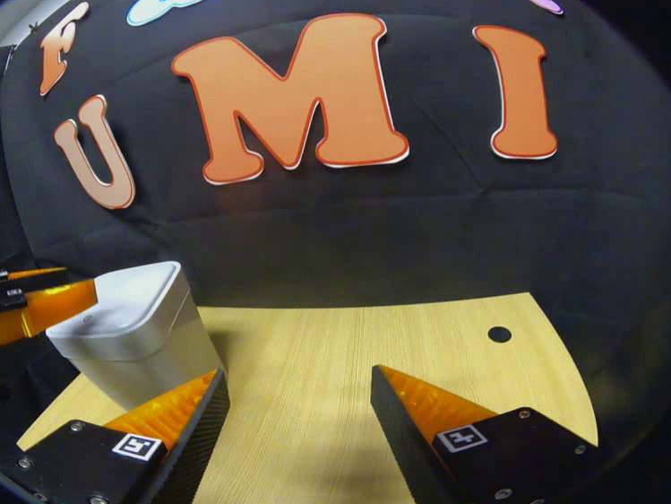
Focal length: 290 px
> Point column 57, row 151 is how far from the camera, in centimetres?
Depth: 43.0 cm.
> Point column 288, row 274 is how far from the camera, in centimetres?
Depth: 61.8 cm.
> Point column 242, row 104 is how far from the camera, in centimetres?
Depth: 38.4 cm.
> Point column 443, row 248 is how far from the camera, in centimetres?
Depth: 55.5 cm.
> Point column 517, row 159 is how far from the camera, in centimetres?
Depth: 41.8 cm.
